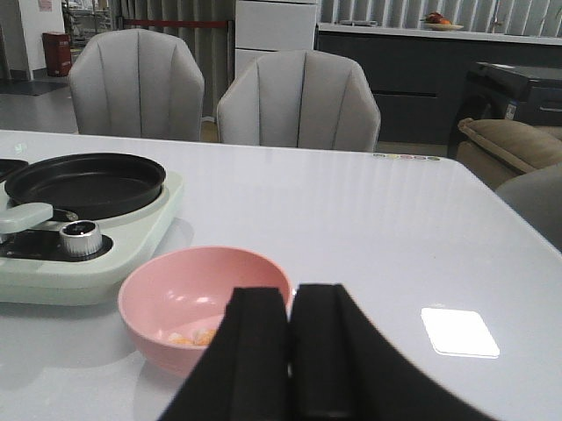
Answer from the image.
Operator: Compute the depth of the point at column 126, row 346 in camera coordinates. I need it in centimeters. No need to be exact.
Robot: roughly 36 centimetres
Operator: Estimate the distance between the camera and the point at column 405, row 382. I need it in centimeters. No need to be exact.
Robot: roughly 7 centimetres
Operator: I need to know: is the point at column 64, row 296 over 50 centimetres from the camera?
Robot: nope
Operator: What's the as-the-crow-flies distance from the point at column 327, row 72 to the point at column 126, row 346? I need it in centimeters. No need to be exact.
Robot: roughly 111 centimetres
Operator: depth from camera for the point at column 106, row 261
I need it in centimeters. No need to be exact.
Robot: roughly 37 centimetres
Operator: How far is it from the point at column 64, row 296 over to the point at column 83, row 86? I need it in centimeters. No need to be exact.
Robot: roughly 144 centimetres
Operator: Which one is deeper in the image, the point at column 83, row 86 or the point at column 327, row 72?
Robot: the point at column 83, row 86
